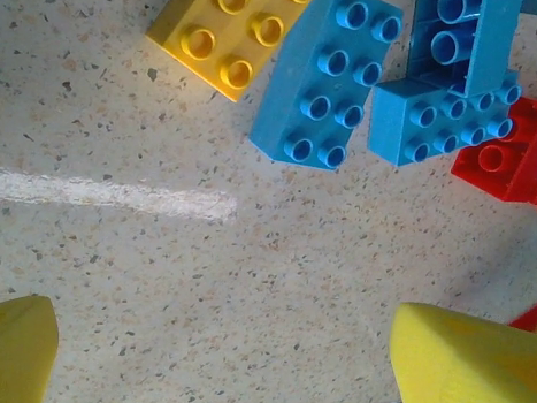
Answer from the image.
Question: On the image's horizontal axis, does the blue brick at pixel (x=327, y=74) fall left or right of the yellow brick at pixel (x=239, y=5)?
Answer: right

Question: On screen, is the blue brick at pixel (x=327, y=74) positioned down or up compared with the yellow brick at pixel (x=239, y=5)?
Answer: down

